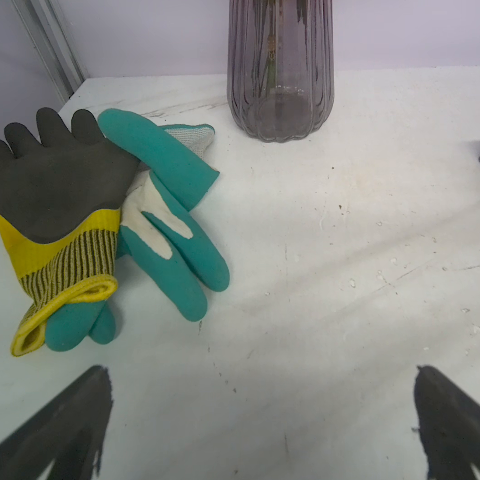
**How far must the jaws travel forward to reach the level of the purple ribbed vase at 280,60? Round it. Tell me briefly.**
Something like 20 cm.

**For a straight-on approach to the purple ribbed vase at 280,60, what lateral and vertical repositioning does the gripper need first? Round it. Tell me briefly.**
It needs 1 cm to the right and 8 cm up.

**do i go right to grab the teal glove at 165,168? Answer yes or no.**
No.

**In the direction the gripper is pointing, how far off is the black-and-yellow work glove at 53,186? Round it. Tell me briefly.**
Close to 13 cm.

